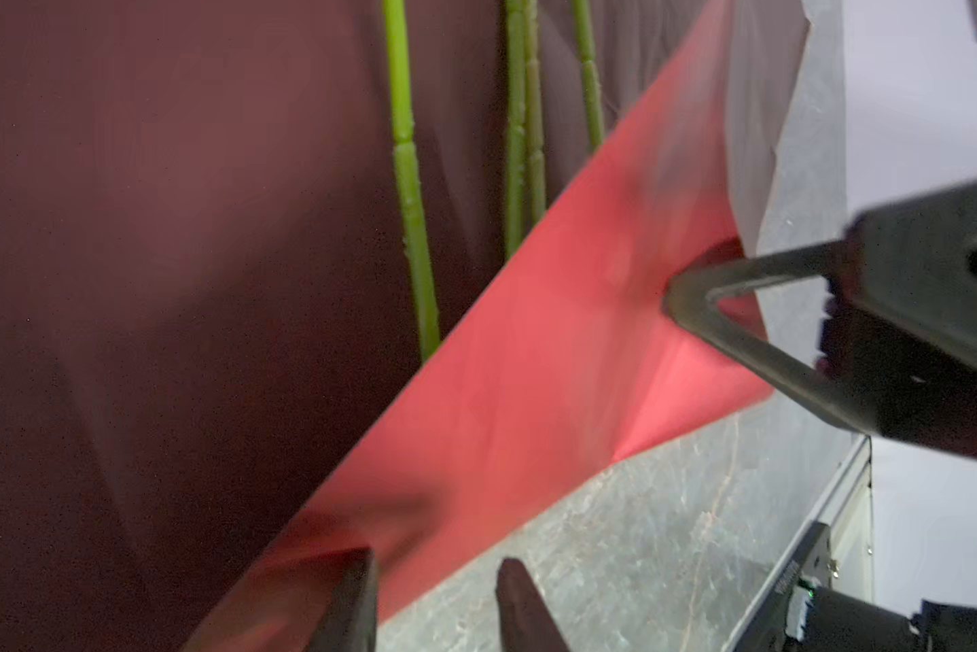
Does reaching the green stem near (516, 44) mean moving the hand left or right? Tell me briefly.

Should be right.

in the cam frame, jaws up or down toward the green stem near (516, 44)
Answer in a sentence.

It has to go up to point at the green stem near (516, 44).

Along the line the hand is pointing, how far ahead of the fingertips does the green stem near (516, 44) lie in inches? Tell me briefly.

About 4.5 inches.

